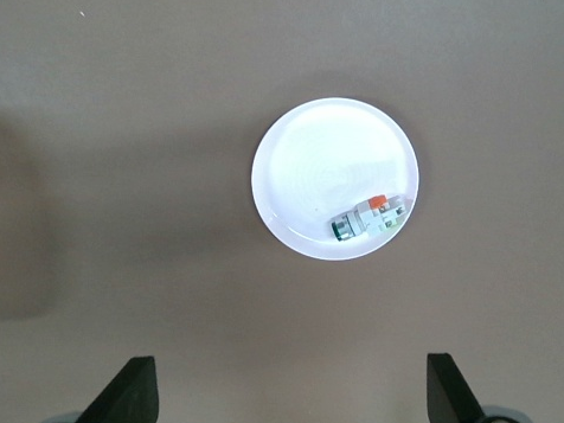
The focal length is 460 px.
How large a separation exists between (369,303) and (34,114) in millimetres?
443

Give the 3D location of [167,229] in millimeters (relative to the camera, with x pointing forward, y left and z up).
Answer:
(558, 134, -21)

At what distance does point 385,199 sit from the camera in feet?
1.672

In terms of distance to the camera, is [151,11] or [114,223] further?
[114,223]

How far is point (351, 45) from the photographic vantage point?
473mm

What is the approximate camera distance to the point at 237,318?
58.6 centimetres

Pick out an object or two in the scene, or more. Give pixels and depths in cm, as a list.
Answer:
- pale pink plate [320,166]: 51.0 cm

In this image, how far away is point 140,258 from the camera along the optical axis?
573 mm

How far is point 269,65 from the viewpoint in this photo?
48.8 cm

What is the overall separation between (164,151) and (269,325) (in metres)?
0.248

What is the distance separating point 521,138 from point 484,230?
0.114 meters

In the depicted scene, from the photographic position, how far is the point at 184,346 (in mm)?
606

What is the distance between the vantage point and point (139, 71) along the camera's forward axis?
504 millimetres

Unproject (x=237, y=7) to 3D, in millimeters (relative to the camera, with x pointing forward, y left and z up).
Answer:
(473, 46, 212)

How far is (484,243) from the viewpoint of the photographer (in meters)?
0.526

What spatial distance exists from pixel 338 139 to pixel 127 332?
1.194 feet

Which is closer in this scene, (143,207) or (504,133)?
(504,133)

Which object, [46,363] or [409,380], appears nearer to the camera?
[409,380]
